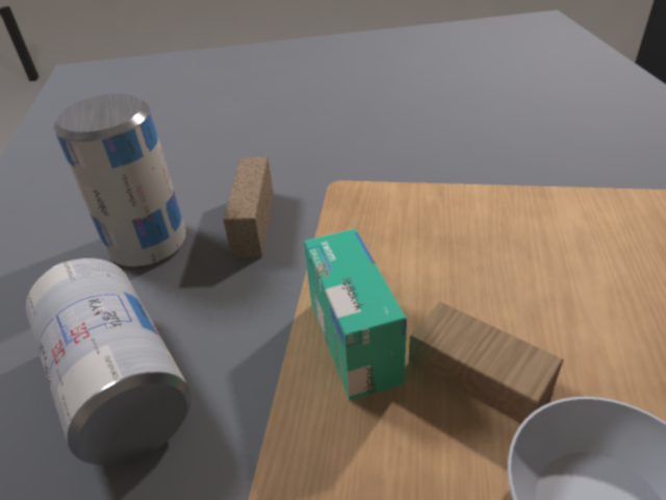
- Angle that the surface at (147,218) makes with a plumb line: 0 deg
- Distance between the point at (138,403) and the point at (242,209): 18.2 cm
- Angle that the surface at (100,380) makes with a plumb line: 80 deg
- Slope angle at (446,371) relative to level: 90 deg
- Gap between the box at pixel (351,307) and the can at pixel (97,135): 12.9 cm
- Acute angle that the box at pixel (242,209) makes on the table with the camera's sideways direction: 89 deg
